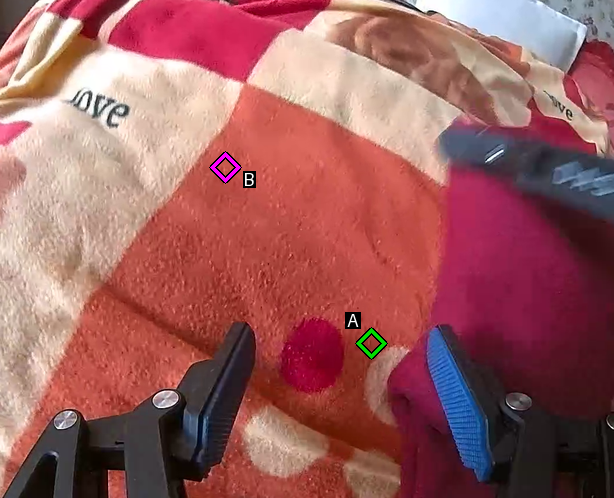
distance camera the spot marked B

7.0 inches

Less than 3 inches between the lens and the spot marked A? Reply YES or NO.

NO

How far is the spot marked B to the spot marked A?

4.4 inches

